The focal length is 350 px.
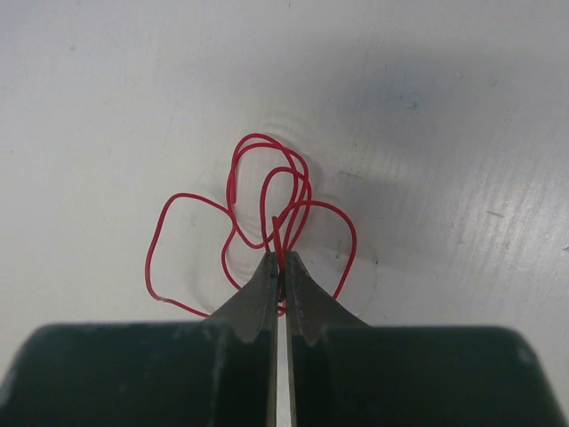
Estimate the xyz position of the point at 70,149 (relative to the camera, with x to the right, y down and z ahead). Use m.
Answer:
(-0.128, -0.041, 0.204)

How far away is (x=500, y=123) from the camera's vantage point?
5.06 inches

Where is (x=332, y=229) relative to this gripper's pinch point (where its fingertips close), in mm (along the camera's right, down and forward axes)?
(22, -13, 7)

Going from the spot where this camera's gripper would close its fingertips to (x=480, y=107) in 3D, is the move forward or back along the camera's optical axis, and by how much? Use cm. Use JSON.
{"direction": "back", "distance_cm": 1.9}

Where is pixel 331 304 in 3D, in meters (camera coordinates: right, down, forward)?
(0.012, 0.022, 0.089)

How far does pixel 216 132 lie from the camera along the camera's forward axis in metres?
0.170

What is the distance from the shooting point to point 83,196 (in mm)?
206

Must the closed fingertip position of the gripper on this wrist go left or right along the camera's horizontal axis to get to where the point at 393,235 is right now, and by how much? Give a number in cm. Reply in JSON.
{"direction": "right", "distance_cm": 4.7}

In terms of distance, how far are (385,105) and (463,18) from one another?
0.133ft

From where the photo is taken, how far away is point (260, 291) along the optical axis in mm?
100

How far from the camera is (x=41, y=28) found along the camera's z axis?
0.199m

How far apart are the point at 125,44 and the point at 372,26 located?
0.417 ft

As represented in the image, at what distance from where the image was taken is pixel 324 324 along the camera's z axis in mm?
76

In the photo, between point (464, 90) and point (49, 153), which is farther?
point (49, 153)

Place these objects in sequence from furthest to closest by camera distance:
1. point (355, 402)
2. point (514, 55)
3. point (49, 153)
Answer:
point (49, 153), point (514, 55), point (355, 402)

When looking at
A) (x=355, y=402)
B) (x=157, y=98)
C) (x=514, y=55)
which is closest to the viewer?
(x=355, y=402)

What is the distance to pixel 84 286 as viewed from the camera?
0.216m

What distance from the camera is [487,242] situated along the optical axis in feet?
0.444

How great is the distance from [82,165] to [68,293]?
0.084 meters

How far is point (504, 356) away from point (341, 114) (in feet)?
0.426

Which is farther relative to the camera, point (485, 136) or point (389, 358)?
point (485, 136)

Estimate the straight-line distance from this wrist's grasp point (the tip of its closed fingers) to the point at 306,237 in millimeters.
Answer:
18

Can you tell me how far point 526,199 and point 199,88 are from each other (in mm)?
150

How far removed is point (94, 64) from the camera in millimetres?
189

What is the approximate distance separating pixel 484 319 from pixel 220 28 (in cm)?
17.3

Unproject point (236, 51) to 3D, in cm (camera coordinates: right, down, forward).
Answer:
(-2.3, -7.8, 16.0)

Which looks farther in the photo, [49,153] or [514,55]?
[49,153]
